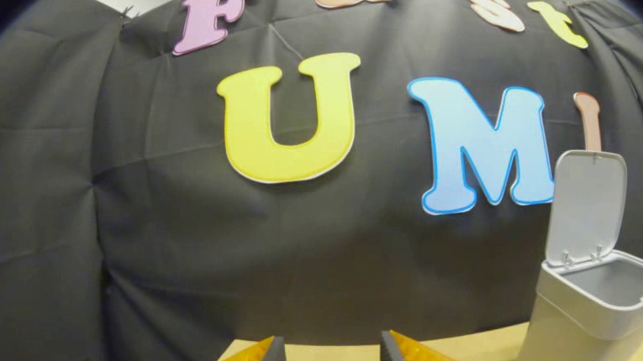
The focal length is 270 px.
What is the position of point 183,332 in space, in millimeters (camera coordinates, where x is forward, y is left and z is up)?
(611, 430, -498)

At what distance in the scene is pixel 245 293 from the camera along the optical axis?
0.587 metres

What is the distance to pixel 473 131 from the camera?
521 millimetres

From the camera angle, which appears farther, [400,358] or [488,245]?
[488,245]

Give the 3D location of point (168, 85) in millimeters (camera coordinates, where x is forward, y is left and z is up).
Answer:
(641, 433, 330)

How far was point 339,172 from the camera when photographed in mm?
568

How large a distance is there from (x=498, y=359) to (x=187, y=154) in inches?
37.86

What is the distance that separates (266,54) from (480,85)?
52.8 centimetres

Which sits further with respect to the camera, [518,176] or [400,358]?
[518,176]

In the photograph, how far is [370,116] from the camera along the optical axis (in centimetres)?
56.6

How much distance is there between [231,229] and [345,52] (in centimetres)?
55.1

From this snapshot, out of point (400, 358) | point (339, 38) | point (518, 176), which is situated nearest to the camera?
point (400, 358)

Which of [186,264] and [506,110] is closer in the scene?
[506,110]

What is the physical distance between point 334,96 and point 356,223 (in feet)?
1.055

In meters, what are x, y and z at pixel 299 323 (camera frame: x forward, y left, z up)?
(0.575, 0.058, -0.399)

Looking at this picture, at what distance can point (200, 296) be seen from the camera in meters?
0.602

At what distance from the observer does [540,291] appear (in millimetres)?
281

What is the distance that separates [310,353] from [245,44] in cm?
94.2

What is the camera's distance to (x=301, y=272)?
0.572 metres

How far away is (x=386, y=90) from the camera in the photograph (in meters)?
0.564

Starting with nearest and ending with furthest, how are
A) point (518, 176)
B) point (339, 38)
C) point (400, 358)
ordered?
1. point (400, 358)
2. point (518, 176)
3. point (339, 38)

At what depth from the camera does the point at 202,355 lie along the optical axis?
0.606m

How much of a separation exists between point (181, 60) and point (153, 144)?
294mm
